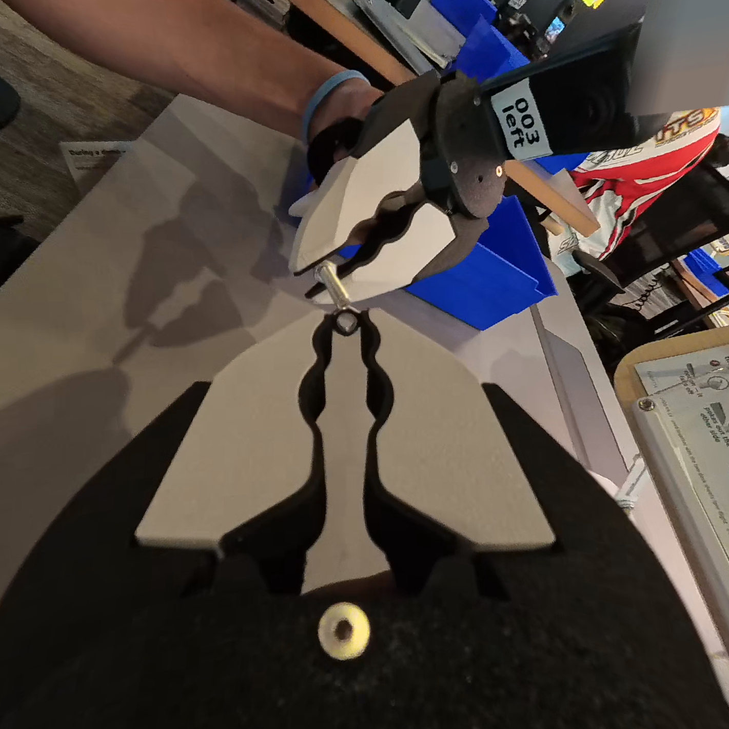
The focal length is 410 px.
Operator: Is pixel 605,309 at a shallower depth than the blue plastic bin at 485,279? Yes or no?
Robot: No
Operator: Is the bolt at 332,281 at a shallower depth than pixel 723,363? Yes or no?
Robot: Yes
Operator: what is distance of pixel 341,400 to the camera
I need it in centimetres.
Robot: About 34.7 centimetres
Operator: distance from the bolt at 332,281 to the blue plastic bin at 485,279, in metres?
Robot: About 0.341 metres
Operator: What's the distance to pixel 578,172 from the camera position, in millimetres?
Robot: About 1068 millimetres
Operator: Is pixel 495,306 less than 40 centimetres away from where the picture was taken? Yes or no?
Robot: No
